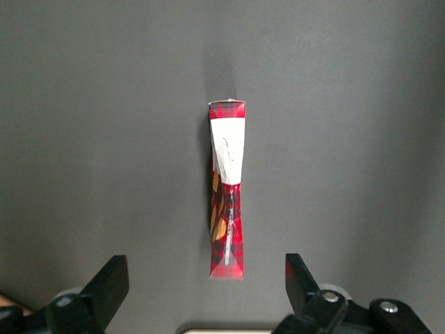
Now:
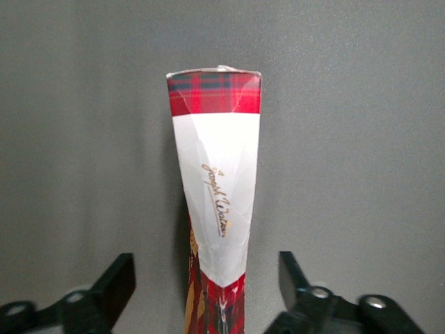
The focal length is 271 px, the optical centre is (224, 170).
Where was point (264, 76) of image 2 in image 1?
[252, 95]
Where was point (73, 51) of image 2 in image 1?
[150, 84]
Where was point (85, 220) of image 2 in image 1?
[155, 175]
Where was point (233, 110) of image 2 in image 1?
[234, 116]
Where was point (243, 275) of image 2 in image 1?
[239, 184]
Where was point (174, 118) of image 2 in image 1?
[211, 120]
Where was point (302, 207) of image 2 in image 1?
[274, 167]
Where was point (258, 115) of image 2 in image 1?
[244, 118]
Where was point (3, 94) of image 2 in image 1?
[113, 107]
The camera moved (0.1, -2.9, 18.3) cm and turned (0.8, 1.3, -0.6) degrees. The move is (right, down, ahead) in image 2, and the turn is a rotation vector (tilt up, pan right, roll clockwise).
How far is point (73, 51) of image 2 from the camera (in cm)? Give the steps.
Same point in image 1: (150, 84)
Lens distortion: small
Corrected for the turn = (150, 84) rotated by (-0.8, -1.3, 0.6) degrees = (145, 87)
Disparity in x = 145 - 73 = 72 px
Pixels from centre = 145 - 224 = -79 px
Depth = (focal length · move right - pixels from centre · move ahead) / disparity = (271 · 0.1 - (-79) · 18.3) / 72 = (27.1 - (-1445.7)) / 72 = 1472.8 / 72 = 20.5 cm
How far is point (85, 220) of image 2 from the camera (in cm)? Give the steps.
Same point in image 1: (155, 175)
Lens distortion: small
Corrected for the turn = (155, 175) rotated by (-0.8, -1.3, 0.6) degrees = (148, 178)
Disparity in x = 148 - 85 = 63 px
Pixels from centre = 148 - 224 = -76 px
Depth = (focal length · move right - pixels from centre · move ahead) / disparity = (271 · 0.1 - (-76) · 18.3) / 63 = (27.1 - (-1390.8)) / 63 = 1417.9 / 63 = 22.5 cm
